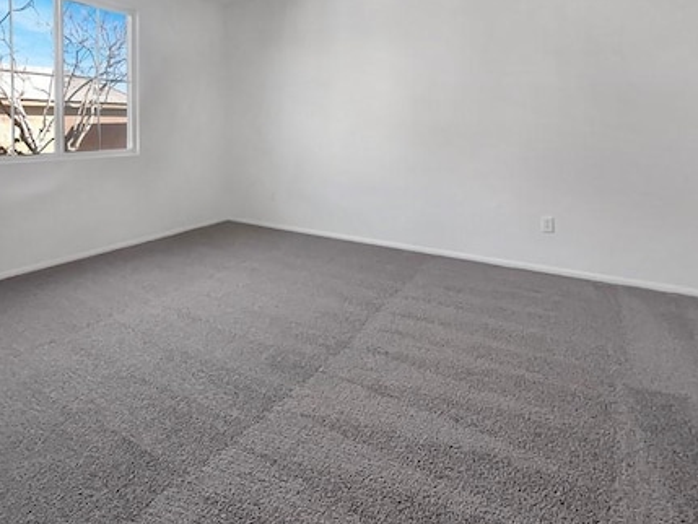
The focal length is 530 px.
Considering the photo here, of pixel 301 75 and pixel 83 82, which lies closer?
pixel 83 82

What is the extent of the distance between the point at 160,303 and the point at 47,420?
1.46 m

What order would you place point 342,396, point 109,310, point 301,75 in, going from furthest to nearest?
point 301,75 > point 109,310 > point 342,396

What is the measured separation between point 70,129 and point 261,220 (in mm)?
2204

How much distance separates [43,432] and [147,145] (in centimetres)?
373

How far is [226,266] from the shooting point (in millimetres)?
4300

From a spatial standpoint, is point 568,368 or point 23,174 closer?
point 568,368

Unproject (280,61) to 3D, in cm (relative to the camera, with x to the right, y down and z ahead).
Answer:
(-74, -211, 558)

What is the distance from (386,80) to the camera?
4945 mm

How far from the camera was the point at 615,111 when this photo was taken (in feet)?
13.1

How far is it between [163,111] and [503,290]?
3.67m

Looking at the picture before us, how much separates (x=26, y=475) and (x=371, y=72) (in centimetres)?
437

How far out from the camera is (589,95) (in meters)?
4.06

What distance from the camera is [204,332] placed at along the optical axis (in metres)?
2.91

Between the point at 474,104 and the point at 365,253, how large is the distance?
156cm

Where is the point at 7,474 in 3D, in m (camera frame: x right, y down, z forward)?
(-1.13, 0.70, 1.63)

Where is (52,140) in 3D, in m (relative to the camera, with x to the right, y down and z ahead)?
(-2.47, -1.00, 4.23)

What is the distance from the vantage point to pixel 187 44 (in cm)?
541

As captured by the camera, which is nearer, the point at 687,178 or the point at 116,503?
the point at 116,503

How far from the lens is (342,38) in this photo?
5.15m

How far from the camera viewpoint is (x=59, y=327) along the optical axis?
290 cm

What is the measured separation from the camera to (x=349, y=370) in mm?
2535

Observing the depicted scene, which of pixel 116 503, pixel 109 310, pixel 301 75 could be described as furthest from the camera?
pixel 301 75
